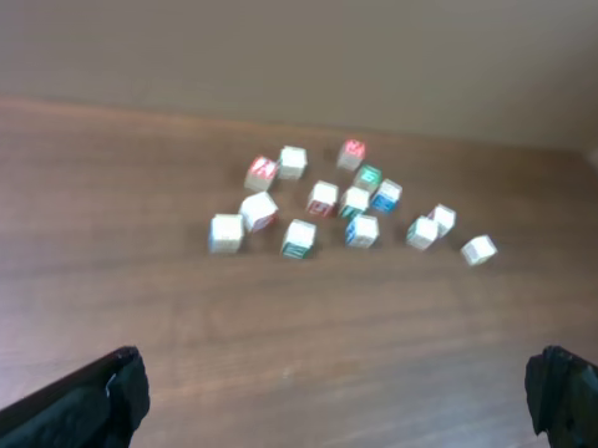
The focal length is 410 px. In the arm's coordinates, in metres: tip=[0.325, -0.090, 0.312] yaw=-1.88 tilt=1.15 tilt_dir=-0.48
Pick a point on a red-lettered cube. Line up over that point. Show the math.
Red-lettered cube: pixel (261, 174)
Going straight down, the gripper lands: below the picture
Error right in the picture ≈ -0.004 m
Error up in the picture ≈ 0.335 m
Picture right, in the arm's axes = (cos(yaw), sin(yaw)) = (cos(-1.88), sin(-1.88)) = (-0.304, -0.953)
Picture up, in the arm's axes = (-sin(yaw), cos(yaw)) = (0.953, -0.304)
Move = error right × picture right + error up × picture up = -0.004 × (-0.304, -0.953) + 0.335 × (0.953, -0.304) = (0.320, -0.098) m
Target = tip + move = (0.325, -0.090) + (0.320, -0.098) = (0.645, -0.188) m
Length of the move = √(0.320² + (-0.098)²) = 0.335 m
Lined up to begin with (within 0.02 m)? 0.335 ≥ 0.02, so no
